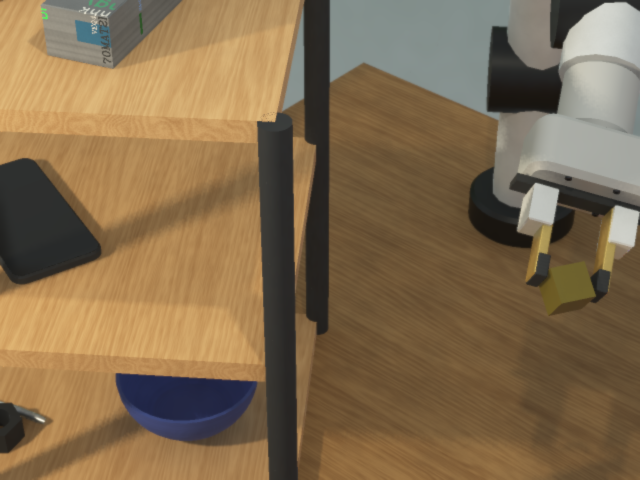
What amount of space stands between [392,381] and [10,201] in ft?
1.225

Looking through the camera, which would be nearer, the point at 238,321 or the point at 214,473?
the point at 238,321

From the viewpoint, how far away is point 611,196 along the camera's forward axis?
0.929 metres

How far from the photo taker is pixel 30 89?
828mm

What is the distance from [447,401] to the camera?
118.7 cm

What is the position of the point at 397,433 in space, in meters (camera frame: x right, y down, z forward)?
(0.066, 0.164, 1.157)

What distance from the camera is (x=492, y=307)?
1288 mm

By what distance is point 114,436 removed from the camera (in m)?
1.132

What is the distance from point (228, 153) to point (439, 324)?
28.1cm

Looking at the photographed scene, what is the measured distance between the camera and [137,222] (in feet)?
3.427

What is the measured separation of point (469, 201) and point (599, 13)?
0.445 metres

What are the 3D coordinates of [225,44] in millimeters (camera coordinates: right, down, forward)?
(-60, -125, 872)

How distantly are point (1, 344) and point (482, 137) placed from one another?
0.732m

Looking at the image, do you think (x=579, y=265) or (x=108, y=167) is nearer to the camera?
(x=579, y=265)

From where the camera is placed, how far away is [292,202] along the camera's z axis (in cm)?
83.0

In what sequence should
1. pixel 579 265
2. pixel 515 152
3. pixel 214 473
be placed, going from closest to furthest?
1. pixel 579 265
2. pixel 214 473
3. pixel 515 152

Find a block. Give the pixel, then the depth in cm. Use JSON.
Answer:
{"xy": [567, 288], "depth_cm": 89.8}

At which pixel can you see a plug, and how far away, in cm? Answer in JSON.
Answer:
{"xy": [30, 415], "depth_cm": 114.2}

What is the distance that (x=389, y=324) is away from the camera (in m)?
1.268
